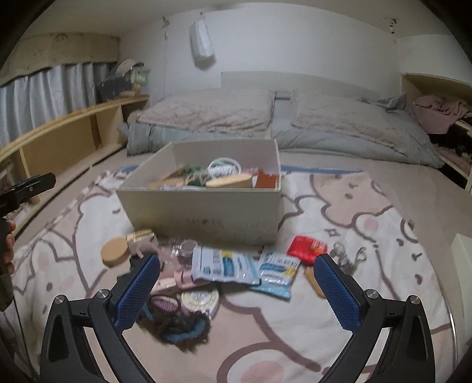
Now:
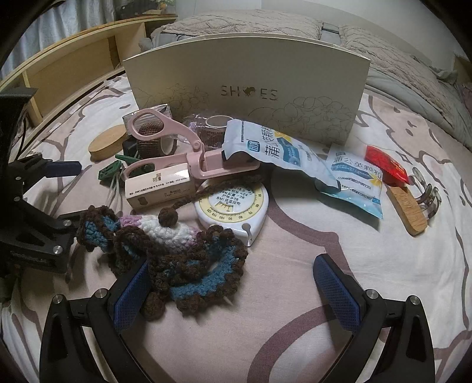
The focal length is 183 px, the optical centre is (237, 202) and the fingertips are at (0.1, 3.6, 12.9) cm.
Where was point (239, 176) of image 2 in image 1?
[202, 285]
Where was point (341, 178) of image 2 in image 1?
[263, 275]
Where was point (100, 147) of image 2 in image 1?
[111, 258]
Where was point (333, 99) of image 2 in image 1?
[259, 221]
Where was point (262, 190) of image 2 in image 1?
[215, 291]
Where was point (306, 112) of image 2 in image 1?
[242, 230]
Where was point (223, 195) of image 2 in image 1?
[195, 295]
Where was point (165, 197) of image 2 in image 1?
[164, 292]
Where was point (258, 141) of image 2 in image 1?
[210, 266]
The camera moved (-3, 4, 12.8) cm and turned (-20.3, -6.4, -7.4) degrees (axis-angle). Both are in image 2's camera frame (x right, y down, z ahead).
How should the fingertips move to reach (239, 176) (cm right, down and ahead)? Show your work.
Match in image 1: (202, 285)
Lens distortion: too large to triangulate
Estimated depth ≈ 13.0 cm
Right of the camera = (x − centre x) × depth ÷ focal length = (239 − 237) × 13.0 ÷ 183 = 0.1 cm
Down from the camera = (y − centre y) × depth ÷ focal length = (176 − 202) × 13.0 ÷ 183 = -1.8 cm
From the fingertips = (right, down, depth) − fingertips = (0.1, -1.8, 13.0) − (0.1, 3.6, 12.9) = (0.0, -5.4, 0.1) cm
Would the fingertips close on that exact spot? no
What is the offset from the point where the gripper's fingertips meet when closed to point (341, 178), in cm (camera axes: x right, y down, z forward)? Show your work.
Match in image 1: (263, 275)
Lens distortion: too large to triangulate
Estimated depth ≈ 13.7 cm
Right of the camera ≈ 8.9 cm
Down from the camera ≈ -2.1 cm
From the fingertips = (right, down, depth) − fingertips = (8.9, -2.1, 13.7) − (0.1, 3.6, 12.9) = (8.8, -5.7, 0.8) cm
Would the fingertips close on that exact spot? no
